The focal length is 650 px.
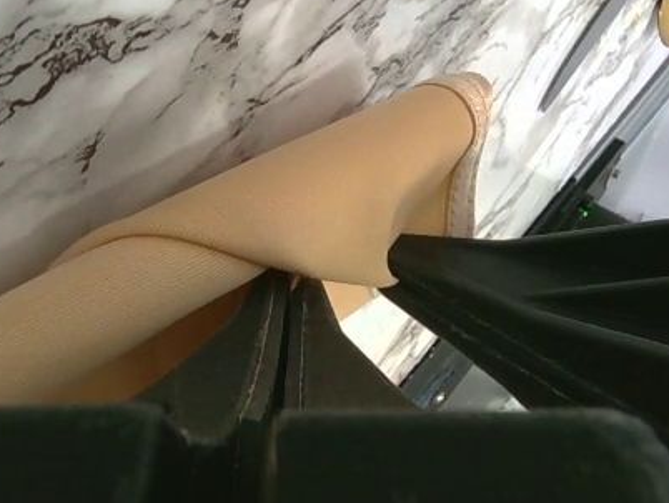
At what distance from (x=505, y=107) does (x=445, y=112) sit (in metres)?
0.15

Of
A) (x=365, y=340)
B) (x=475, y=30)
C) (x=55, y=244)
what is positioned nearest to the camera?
(x=55, y=244)

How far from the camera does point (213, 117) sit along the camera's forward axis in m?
0.13

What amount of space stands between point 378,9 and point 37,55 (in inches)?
3.61

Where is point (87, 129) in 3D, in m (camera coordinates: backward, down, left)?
(-0.108, -0.021, 0.042)

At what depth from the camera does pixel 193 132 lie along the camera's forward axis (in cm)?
13.0

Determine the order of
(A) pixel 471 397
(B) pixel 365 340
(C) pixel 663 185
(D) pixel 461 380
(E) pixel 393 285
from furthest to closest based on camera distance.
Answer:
(C) pixel 663 185, (A) pixel 471 397, (D) pixel 461 380, (B) pixel 365 340, (E) pixel 393 285

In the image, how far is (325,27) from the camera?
0.14 m

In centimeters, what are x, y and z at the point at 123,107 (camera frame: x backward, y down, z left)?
(-11.2, -2.5, 3.7)

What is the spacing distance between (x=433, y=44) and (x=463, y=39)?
0.068 ft

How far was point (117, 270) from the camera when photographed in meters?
0.10

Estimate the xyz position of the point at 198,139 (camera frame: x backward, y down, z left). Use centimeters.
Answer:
(-13.2, -2.3, 2.8)

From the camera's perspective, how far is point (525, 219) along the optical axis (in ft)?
1.44

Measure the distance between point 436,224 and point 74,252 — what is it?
87mm

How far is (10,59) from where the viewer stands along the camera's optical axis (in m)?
0.09

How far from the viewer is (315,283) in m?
0.13

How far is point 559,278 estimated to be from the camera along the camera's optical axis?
0.15 meters

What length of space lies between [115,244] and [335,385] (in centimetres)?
4.8

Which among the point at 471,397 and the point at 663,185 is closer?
the point at 471,397

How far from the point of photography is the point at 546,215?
0.49m

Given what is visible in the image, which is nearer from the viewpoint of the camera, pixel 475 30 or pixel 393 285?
pixel 393 285

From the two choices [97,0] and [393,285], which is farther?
[393,285]

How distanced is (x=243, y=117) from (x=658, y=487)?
121 millimetres
